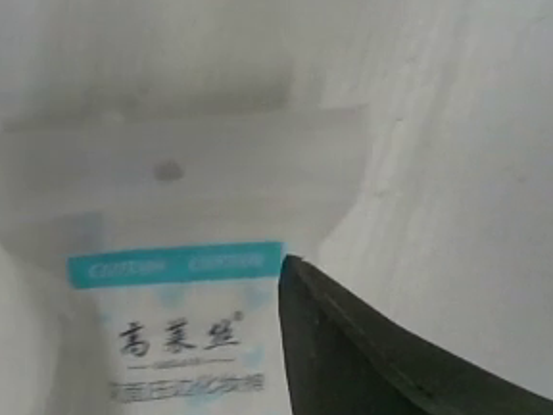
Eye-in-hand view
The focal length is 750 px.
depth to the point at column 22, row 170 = 8.8 inches
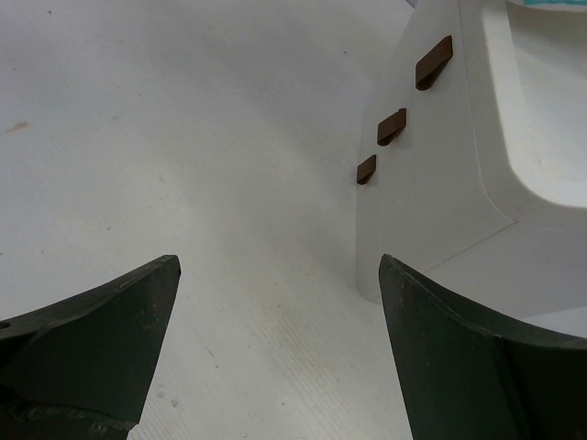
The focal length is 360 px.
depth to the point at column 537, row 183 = 6.5 inches
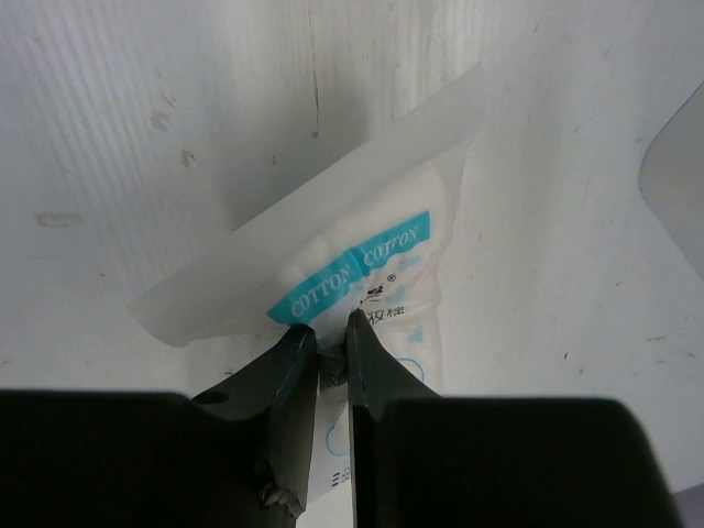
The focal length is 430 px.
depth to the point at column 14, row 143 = 5.5 inches
